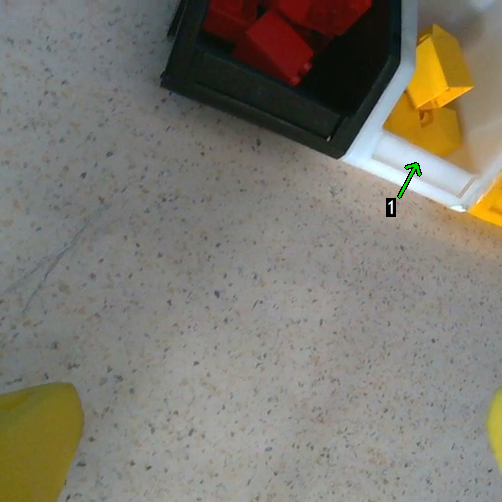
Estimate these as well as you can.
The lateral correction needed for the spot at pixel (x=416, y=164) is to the right.
